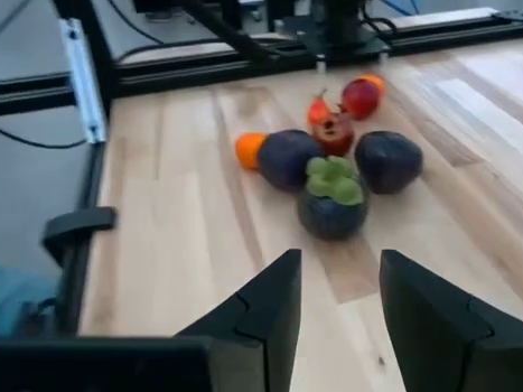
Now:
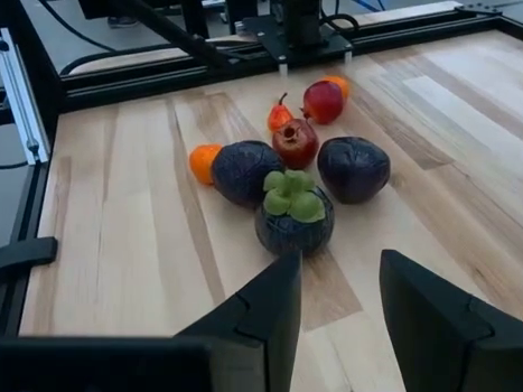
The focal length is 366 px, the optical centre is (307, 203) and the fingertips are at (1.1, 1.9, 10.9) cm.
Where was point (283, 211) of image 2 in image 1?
[325, 193]
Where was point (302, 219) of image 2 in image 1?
[342, 201]
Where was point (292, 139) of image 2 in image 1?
[332, 131]
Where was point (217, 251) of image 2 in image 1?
[259, 226]
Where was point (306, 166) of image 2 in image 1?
[342, 157]
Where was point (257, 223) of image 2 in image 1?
[298, 204]
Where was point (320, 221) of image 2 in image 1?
[358, 204]
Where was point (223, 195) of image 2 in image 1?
[266, 179]
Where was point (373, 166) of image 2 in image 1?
[407, 159]
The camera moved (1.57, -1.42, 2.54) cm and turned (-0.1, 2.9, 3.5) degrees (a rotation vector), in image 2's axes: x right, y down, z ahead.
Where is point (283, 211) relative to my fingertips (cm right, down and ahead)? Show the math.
Match in image 1: (325, 193)
Lens distortion: small
Corrected for the turn = (325, 193) rotated by (0.1, -2.9, -3.5) degrees = (306, 192)
Disparity in x = 306 - 283 = 23 px
Pixels from centre = 306 - 307 = -1 px
Depth = (focal length * move right - pixels from centre * move ahead) / disparity = (366 * 1.57 - (-1) * 2.54) / 23 = (574.62 - (-2.54)) / 23 = 577.16 / 23 = 25.1 cm
Right of the camera = (x - centre x) * depth / focal length = (283 - 307) * 25.1 / 366 = -1.6 cm
Down from the camera = (y - centre y) * depth / focal length = (211 - 203) * 25.1 / 366 = 0.5 cm
From the fingertips = (right, down, depth) - fingertips = (-1.6, 0.5, 25.1) - (1.1, 1.9, 10.9) = (-2.7, -1.4, 14.2) cm
Would closing now pinch that exact spot? no
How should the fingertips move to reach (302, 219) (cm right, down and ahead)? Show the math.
Match in image 1: (342, 201)
Lens distortion: small
Corrected for the turn = (342, 201) rotated by (0.1, -2.9, -3.5) degrees = (323, 199)
Disparity in x = 323 - 302 = 21 px
Pixels from centre = 323 - 307 = 16 px
Depth = (focal length * move right - pixels from centre * move ahead) / disparity = (366 * 1.57 - 16 * 2.54) / 21 = (574.62 - 40.64) / 21 = 533.98 / 21 = 25.4 cm
Right of the camera = (x - centre x) * depth / focal length = (302 - 307) * 25.4 / 366 = -0.3 cm
Down from the camera = (y - centre y) * depth / focal length = (219 - 203) * 25.4 / 366 = 1.1 cm
From the fingertips = (right, down, depth) - fingertips = (-0.3, 1.1, 25.4) - (1.1, 1.9, 10.9) = (-1.4, -0.8, 14.5) cm
Would closing now pinch that exact spot? no
